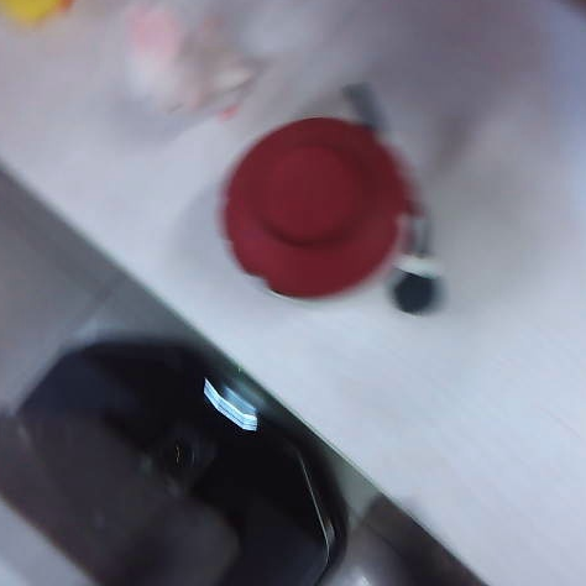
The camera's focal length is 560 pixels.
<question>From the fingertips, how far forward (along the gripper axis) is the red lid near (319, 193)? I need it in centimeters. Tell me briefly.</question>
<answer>Around 10.6 cm to go.</answer>
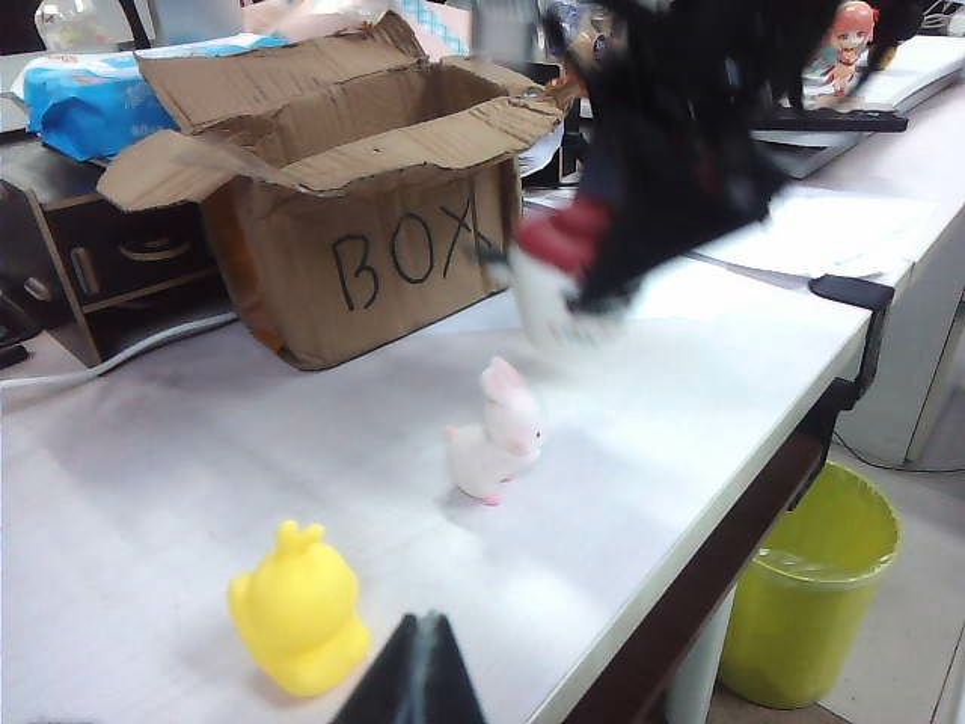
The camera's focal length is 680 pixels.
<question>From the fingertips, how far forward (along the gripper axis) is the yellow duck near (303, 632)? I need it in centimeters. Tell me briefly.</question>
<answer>Around 9.2 cm to go.</answer>
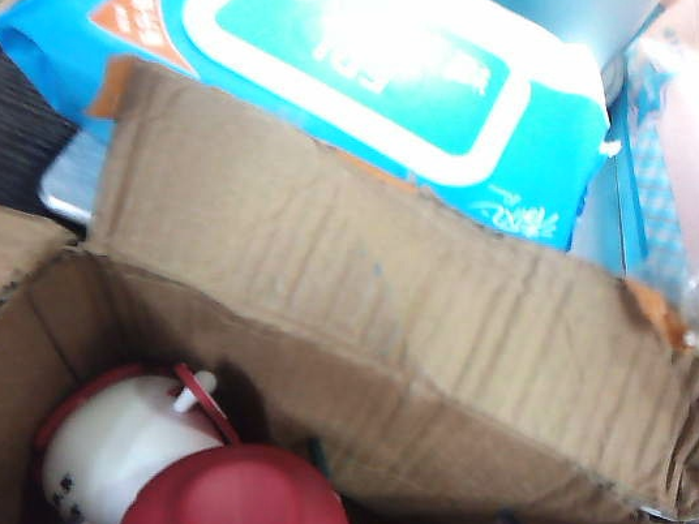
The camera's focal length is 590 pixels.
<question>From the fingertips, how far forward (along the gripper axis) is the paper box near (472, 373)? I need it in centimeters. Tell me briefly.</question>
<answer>Around 7.4 cm to go.</answer>
